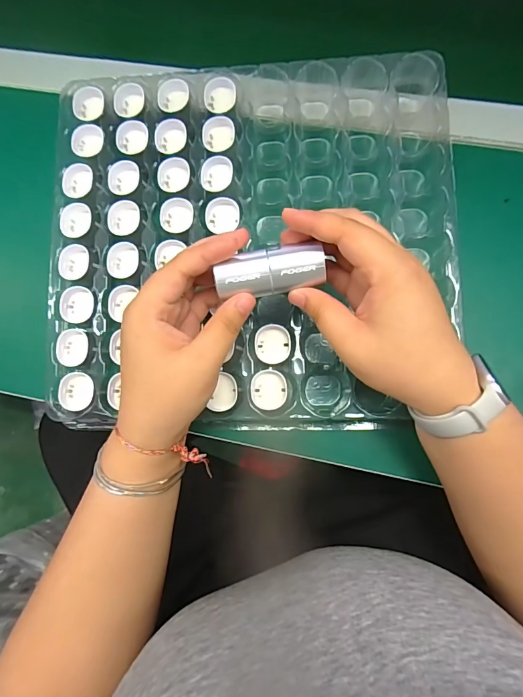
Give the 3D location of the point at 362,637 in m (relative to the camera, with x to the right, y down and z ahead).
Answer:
(0.050, 0.144, 0.194)

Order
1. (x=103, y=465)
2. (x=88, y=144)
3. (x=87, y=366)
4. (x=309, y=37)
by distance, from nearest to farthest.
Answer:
1. (x=103, y=465)
2. (x=87, y=366)
3. (x=88, y=144)
4. (x=309, y=37)

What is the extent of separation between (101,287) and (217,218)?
0.112 m

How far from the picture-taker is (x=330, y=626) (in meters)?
0.203

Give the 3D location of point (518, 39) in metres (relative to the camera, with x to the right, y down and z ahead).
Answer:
(0.729, -0.876, 1.109)

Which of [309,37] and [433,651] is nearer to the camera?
[433,651]

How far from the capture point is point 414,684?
0.566 ft

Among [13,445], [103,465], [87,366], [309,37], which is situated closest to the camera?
[103,465]

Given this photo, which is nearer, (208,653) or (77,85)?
(208,653)

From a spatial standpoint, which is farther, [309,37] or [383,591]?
[309,37]

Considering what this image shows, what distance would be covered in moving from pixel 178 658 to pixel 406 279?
242 millimetres

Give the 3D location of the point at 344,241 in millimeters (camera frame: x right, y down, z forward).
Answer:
(47, -61, 222)

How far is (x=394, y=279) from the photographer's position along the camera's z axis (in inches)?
8.42

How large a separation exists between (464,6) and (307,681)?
5.247ft

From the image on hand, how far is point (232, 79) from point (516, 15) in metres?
1.250

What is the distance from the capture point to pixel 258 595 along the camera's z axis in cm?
23.8

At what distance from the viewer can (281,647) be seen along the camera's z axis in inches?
7.96

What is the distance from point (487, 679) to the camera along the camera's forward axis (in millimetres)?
172

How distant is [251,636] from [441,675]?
0.095 m

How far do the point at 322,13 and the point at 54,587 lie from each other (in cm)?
169.8

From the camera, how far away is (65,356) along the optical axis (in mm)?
325

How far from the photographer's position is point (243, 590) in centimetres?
24.8

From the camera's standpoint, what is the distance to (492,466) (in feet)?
0.793
